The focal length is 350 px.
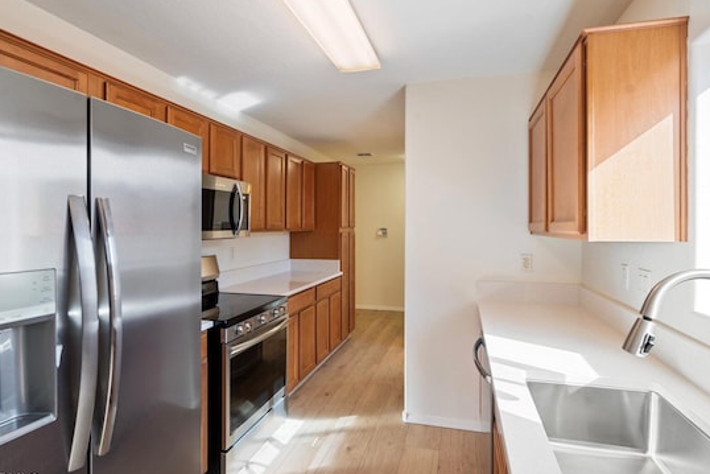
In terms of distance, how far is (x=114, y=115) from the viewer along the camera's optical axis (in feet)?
3.60

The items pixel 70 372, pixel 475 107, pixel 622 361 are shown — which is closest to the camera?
pixel 70 372

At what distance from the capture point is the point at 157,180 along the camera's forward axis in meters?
1.27

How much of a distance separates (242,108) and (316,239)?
1.64 metres

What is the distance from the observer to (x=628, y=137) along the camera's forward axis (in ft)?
3.93

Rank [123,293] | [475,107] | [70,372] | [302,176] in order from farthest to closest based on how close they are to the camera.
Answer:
[302,176] > [475,107] > [123,293] > [70,372]

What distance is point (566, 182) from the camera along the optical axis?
145 centimetres

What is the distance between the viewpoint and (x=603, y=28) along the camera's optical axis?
1193mm

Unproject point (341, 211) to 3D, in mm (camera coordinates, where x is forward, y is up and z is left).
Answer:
(4058, 298, 152)

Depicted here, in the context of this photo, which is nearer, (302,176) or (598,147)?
(598,147)

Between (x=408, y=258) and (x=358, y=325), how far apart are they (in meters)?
2.75

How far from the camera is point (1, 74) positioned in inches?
32.6

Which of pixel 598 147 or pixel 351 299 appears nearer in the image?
pixel 598 147

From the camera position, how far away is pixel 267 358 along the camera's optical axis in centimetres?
240

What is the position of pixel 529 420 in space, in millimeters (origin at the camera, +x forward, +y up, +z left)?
(951, -495, -476)

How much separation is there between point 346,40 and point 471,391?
2415 mm

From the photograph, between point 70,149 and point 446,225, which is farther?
point 446,225

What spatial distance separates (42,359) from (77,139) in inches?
22.9

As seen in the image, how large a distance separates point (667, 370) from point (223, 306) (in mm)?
2237

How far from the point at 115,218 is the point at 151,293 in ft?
0.98

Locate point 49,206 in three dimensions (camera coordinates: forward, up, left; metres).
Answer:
(0.92, 0.08, 0.78)

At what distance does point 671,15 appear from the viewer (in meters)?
1.26

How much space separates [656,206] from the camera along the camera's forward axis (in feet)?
3.96
